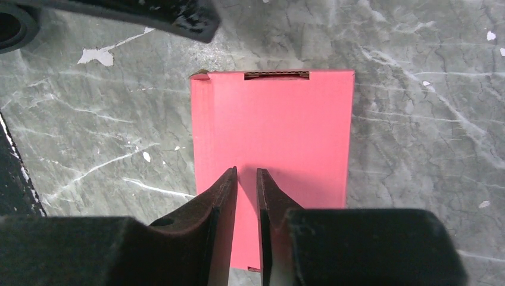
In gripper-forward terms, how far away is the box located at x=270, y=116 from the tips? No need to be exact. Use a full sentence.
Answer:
In the gripper's forward direction, the gap from the tips to the box measures 2 cm.
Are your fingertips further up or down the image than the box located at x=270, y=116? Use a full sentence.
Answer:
The fingertips are further down in the image.
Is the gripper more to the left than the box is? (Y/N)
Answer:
Y
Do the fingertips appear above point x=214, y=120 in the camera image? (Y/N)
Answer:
N.
